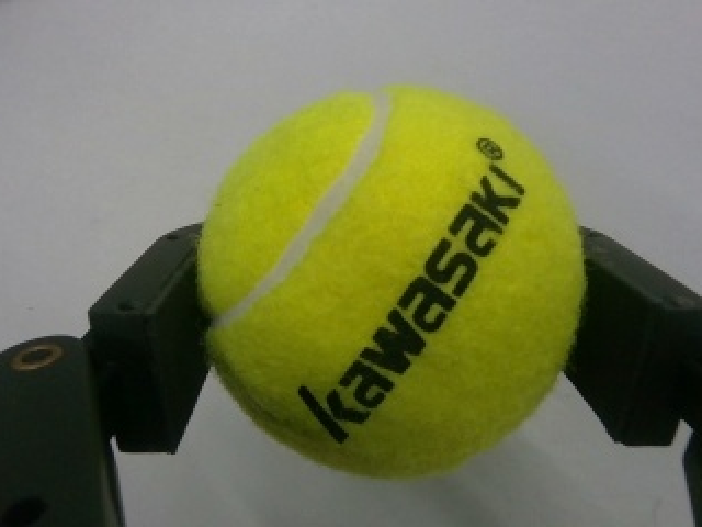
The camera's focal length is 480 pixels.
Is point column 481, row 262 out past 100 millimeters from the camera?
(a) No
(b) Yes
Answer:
(a)
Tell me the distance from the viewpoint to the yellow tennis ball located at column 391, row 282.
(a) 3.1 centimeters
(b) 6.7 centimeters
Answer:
(b)
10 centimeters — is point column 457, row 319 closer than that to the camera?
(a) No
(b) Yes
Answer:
(b)
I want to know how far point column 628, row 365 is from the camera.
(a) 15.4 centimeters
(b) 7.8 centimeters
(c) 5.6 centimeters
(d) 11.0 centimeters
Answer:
(b)
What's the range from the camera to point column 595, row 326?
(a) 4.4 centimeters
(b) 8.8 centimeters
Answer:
(b)
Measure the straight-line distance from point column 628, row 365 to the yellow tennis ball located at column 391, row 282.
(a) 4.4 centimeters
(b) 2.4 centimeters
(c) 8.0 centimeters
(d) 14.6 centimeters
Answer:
(a)
